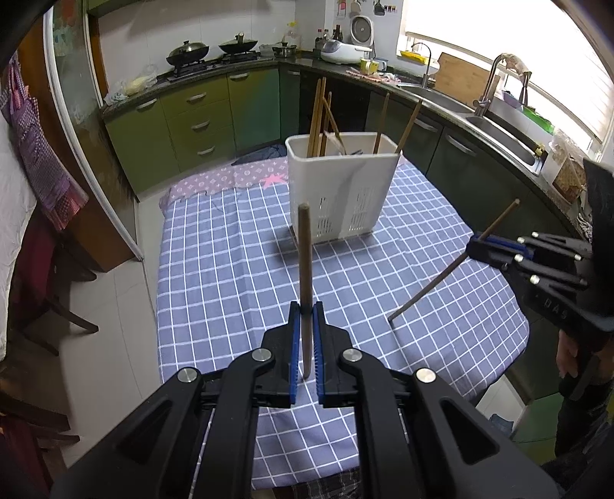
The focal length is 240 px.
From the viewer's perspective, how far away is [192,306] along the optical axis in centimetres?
30.3

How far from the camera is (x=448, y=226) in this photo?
41.3 cm

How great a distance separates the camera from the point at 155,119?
3.733 feet

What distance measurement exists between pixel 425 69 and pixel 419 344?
1.55 metres

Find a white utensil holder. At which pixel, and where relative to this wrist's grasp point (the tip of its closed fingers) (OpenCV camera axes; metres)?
[343, 184], offset (0.048, -0.119, 0.155)

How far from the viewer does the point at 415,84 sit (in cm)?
98.7

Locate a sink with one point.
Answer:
[506, 134]

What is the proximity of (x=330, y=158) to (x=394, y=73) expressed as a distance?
1.50 metres

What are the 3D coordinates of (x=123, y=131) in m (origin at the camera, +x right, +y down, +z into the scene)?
(-1.171, -0.774, 1.035)

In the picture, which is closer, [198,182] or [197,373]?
[197,373]

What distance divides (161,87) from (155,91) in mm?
44

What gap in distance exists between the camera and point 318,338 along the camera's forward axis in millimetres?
93

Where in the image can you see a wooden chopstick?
(304,268)

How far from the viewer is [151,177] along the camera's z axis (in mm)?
1427

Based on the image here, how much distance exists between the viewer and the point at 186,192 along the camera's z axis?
0.45 metres

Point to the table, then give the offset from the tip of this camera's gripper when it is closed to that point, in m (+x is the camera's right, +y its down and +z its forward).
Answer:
(230,268), offset (-0.113, -0.009, 0.214)

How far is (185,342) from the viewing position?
0.27 meters

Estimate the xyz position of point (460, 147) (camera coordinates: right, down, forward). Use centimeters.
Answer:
(56.7, -38.0, 66.2)

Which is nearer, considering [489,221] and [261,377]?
[261,377]

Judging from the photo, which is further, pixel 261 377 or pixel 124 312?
pixel 124 312

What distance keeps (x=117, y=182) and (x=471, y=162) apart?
6.140 feet
